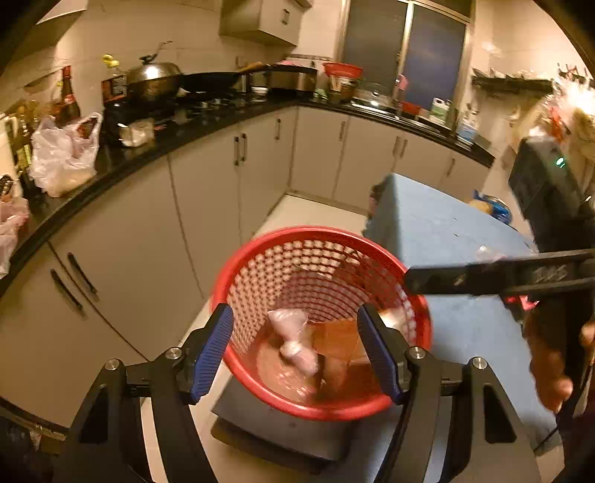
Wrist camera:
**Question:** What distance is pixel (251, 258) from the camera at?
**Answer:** 23.6 centimetres.

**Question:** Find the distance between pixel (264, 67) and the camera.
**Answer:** 71.3 centimetres.

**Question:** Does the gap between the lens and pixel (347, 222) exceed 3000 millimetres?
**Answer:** No.

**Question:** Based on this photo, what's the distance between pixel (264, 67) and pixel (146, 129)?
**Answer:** 57.5 centimetres.

